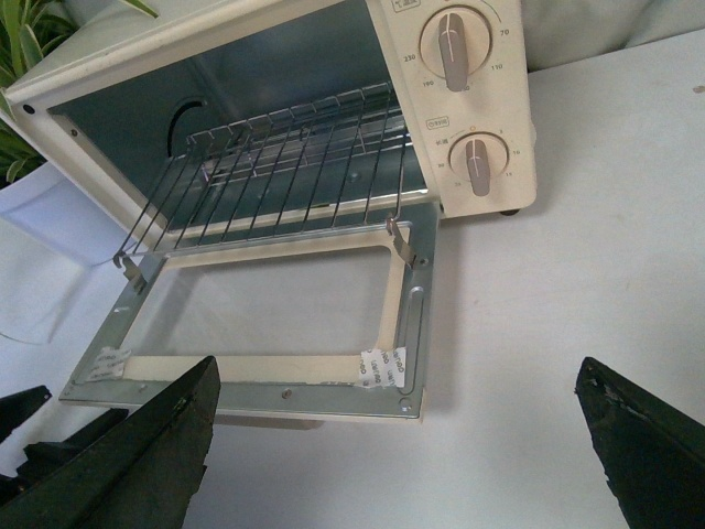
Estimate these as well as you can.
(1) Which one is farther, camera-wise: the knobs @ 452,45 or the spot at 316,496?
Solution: The spot at 316,496.
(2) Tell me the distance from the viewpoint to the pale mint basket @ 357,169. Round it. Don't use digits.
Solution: Not in this picture.
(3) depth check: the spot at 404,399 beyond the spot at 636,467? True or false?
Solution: True.
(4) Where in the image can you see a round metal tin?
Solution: Not in the image.
